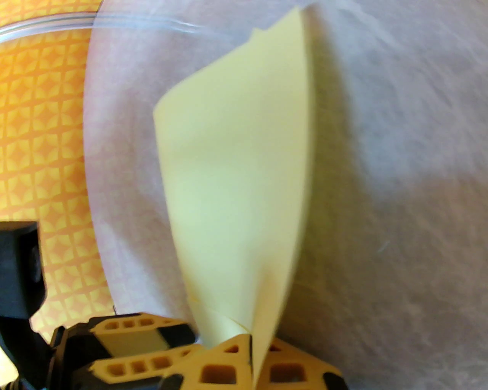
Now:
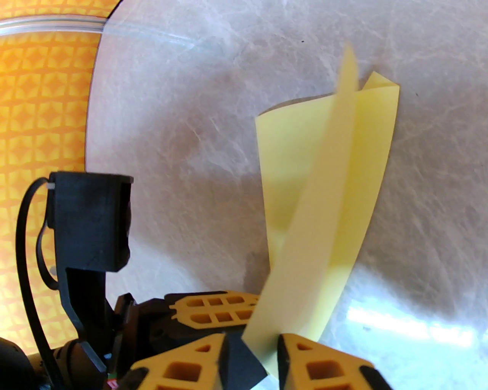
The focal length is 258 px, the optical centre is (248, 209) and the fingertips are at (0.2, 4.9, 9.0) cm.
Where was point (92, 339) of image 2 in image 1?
[29, 376]
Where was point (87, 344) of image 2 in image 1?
[26, 381]
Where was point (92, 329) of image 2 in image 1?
[29, 367]
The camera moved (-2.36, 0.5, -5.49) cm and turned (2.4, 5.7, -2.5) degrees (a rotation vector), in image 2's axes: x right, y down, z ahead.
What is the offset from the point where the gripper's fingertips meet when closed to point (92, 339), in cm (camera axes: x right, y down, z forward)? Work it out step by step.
In image 1: (29, 376)
Lens distortion: too large to triangulate
Estimated depth: about 10.1 cm
Right of the camera: about -8.2 cm
Down from the camera: about 6.9 cm
From the fingertips = (right, down, depth) - fingertips = (-8.2, 6.9, 10.1) - (0.2, 4.9, 9.0) = (-8.4, 2.0, 1.1) cm
Would closing now pinch that exact spot? no
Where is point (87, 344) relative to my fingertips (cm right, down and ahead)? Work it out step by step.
In image 1: (26, 381)
Lens distortion: too large to triangulate
Estimated depth: about 9.9 cm
Right of the camera: about -8.5 cm
Down from the camera: about 7.2 cm
From the fingertips = (right, down, depth) - fingertips = (-8.5, 7.2, 9.9) - (0.2, 4.9, 9.0) = (-8.7, 2.3, 0.9) cm
Would closing now pinch that exact spot? no
